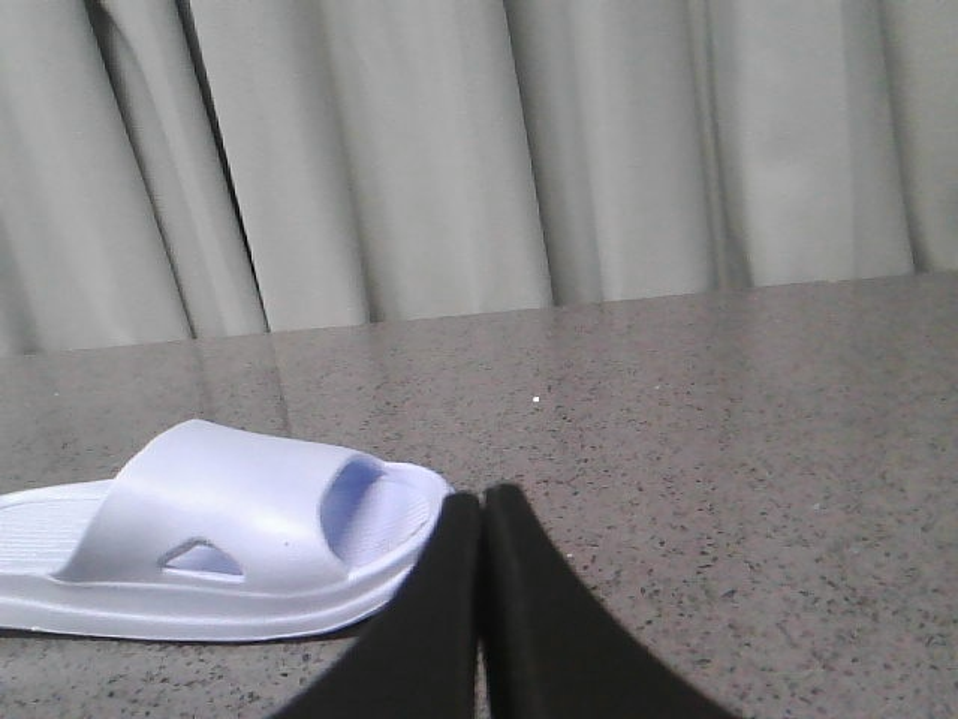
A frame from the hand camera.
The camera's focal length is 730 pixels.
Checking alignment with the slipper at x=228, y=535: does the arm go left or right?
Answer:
Left
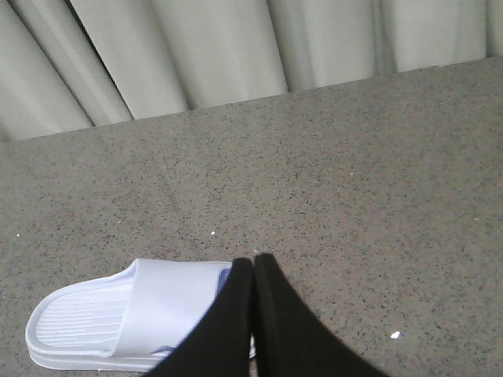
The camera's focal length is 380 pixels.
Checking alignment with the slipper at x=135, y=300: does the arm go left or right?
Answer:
Left
